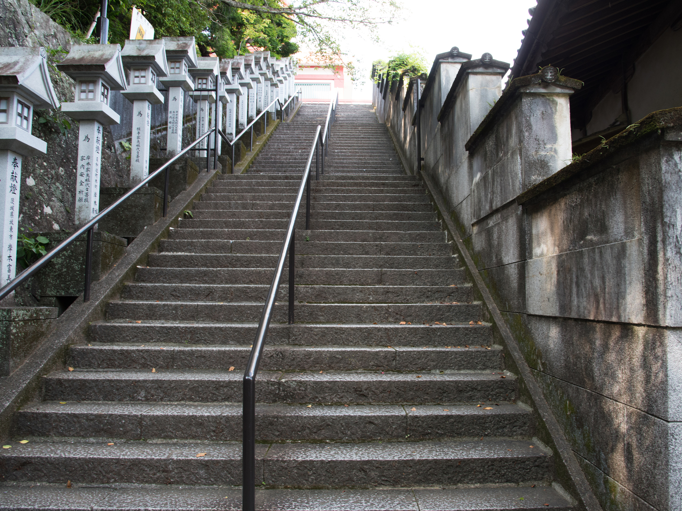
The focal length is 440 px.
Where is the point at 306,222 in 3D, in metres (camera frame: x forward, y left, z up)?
(5.18, 0.40, 0.38)

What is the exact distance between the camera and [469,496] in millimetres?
2271

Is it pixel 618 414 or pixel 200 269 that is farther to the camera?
pixel 200 269

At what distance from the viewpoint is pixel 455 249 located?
4.47m

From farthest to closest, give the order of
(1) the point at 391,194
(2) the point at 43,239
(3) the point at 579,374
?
(1) the point at 391,194, (2) the point at 43,239, (3) the point at 579,374

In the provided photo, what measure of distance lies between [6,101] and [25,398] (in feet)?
6.72

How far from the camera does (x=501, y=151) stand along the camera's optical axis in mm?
3331

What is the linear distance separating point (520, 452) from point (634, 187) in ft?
5.03

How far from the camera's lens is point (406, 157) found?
882 cm

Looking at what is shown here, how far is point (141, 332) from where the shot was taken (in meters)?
3.49

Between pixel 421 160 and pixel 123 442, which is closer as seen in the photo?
pixel 123 442

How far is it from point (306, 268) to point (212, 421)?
1.86m

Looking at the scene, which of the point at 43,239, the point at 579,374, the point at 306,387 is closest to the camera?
the point at 579,374

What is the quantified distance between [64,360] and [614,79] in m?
6.68

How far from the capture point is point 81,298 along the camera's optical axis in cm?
366

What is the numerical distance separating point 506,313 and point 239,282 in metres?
2.40

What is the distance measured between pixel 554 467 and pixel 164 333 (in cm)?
281

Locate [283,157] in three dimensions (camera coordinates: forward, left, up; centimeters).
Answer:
(940, 119, 207)

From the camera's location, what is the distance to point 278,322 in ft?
12.0

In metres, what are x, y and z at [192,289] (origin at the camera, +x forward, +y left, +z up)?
(4.01, 1.32, -0.30)

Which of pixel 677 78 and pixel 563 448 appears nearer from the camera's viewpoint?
pixel 563 448

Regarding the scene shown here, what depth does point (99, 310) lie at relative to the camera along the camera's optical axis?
369 centimetres

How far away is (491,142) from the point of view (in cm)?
357
